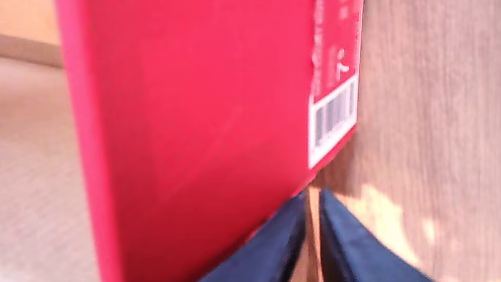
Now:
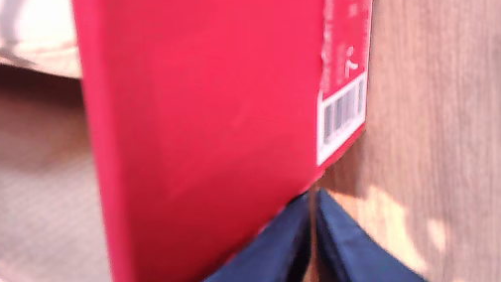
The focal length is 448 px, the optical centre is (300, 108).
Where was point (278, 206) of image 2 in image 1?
moved
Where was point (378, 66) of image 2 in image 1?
[366, 63]
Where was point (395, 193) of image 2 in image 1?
[384, 189]
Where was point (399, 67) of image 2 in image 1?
[387, 64]
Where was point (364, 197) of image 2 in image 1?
[353, 194]
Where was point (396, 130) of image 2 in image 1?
[384, 127]
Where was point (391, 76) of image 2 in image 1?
[379, 74]
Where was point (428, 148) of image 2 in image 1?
[416, 144]
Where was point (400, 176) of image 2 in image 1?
[389, 173]
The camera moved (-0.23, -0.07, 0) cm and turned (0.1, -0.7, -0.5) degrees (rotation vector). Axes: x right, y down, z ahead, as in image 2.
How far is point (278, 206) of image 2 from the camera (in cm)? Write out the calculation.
Match in image 1: it moved, so can't triangulate
Estimated depth ≈ 11.5 cm
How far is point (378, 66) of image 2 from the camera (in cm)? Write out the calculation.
Match in image 1: (366, 63)
Lens distortion: small
With the camera's turn undone = (366, 63) rotated by (-0.1, 0.7, 0.5) degrees = (372, 64)
Disparity in x = 372 - 378 = -6 px, too small to triangulate
Estimated depth ≈ 16.9 cm
